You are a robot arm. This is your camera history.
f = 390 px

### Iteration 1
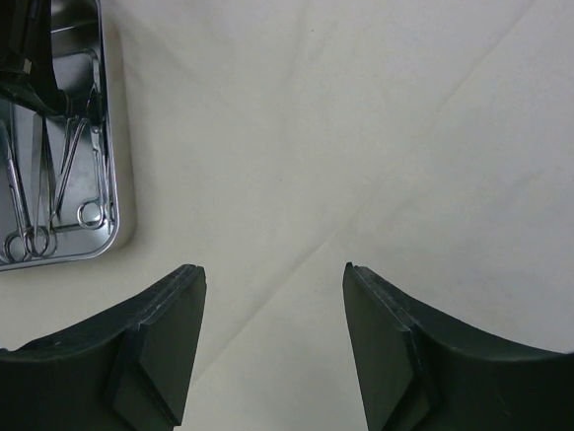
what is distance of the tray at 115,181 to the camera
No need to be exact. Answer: 12 in.
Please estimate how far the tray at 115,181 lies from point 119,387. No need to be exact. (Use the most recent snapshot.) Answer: Approximately 11 in.
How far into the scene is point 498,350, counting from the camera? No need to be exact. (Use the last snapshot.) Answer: Roughly 3 in.

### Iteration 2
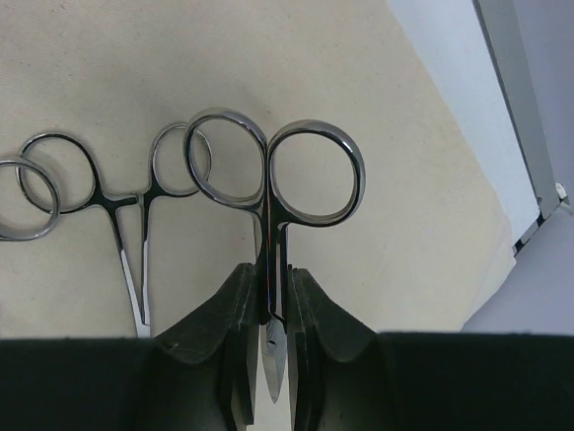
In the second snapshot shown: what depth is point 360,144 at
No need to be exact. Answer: It's about 7 in away.
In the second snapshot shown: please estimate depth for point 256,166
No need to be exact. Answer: 6 in.
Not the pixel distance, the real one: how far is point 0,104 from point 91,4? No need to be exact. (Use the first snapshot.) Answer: My estimate is 5 in.
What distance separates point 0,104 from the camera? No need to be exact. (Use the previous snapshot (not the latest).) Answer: 14 in or so.
